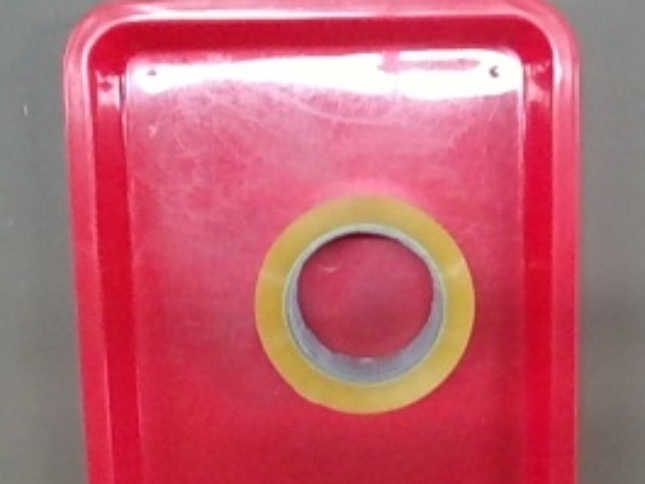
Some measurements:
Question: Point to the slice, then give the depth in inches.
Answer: no slice in view

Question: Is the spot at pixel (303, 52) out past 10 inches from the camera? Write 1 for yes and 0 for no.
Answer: 1

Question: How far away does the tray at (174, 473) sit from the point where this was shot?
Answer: 21.3 inches

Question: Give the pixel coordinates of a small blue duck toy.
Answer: small blue duck toy not found

